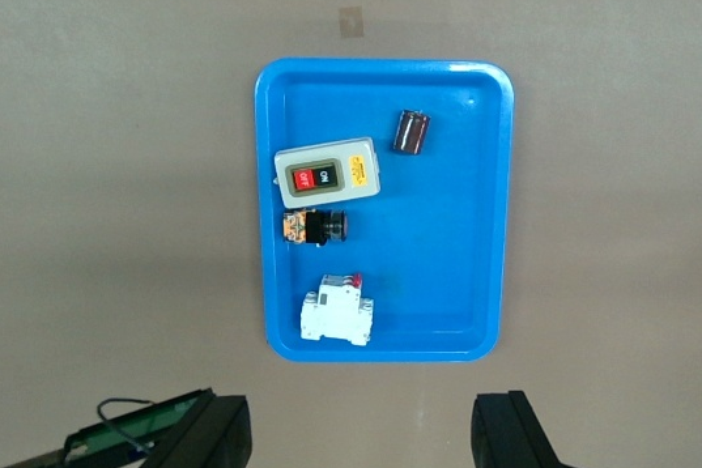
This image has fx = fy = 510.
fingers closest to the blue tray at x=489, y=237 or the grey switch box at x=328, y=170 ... The grey switch box
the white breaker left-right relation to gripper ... Left
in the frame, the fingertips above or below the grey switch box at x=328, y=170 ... Below
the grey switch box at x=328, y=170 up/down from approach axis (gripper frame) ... Up: 90 mm
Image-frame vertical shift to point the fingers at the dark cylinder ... Up
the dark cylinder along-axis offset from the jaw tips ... 373 mm
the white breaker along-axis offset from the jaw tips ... 388 mm
